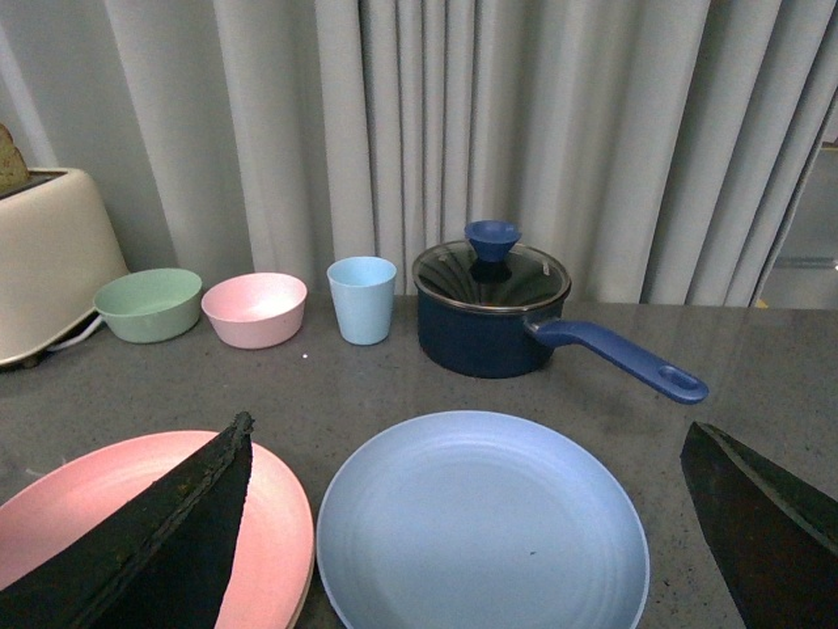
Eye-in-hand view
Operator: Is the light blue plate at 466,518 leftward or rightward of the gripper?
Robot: right
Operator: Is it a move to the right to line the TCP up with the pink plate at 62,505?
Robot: No.
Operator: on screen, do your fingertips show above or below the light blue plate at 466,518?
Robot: Above.
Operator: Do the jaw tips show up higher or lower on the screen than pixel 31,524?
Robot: Higher.
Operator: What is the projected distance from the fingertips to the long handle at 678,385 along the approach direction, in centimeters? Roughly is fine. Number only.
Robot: 23
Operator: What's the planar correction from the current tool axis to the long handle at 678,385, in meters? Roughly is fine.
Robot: 0.18 to the right, then 0.16 down
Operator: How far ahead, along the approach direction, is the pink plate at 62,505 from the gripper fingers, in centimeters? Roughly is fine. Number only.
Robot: 18
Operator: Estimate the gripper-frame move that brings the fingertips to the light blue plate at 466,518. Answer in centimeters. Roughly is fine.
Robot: 3 to the right, then 25 down, then 19 forward
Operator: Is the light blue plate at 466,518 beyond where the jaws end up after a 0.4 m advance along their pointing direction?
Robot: No.
